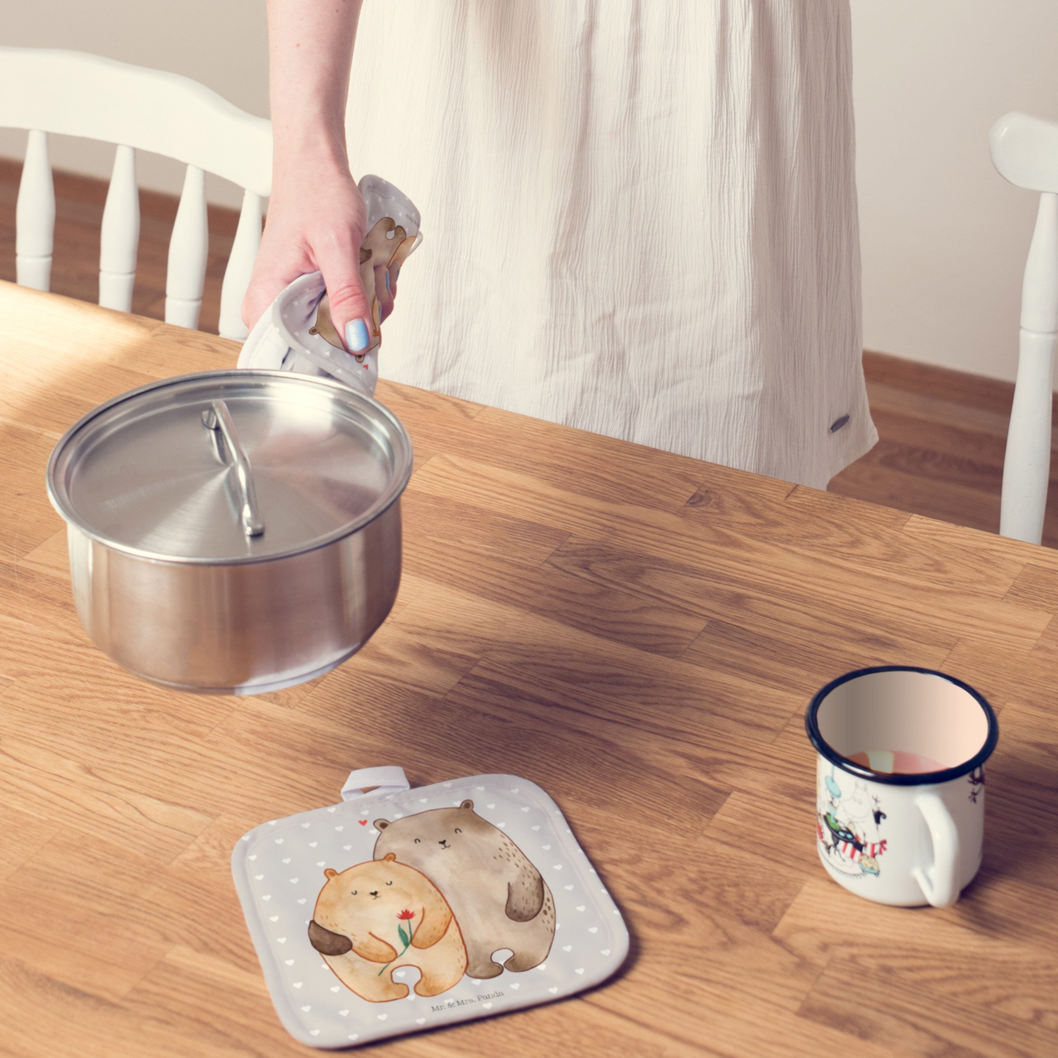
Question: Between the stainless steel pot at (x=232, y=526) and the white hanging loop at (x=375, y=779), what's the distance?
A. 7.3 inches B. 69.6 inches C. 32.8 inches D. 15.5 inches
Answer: A

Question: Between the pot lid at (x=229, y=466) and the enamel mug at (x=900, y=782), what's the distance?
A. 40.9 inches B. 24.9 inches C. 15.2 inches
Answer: C

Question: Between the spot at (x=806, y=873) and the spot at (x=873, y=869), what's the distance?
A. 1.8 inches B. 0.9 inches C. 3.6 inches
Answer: A

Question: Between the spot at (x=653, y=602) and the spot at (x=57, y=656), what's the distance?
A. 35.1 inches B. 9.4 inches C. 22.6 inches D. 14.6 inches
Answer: D

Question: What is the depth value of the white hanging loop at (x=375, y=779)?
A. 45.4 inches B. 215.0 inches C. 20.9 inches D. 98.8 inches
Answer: A

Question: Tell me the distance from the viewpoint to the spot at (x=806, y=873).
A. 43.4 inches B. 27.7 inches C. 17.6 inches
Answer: A

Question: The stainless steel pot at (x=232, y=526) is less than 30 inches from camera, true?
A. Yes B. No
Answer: B

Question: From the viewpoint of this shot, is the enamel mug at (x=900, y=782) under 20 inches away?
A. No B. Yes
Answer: A

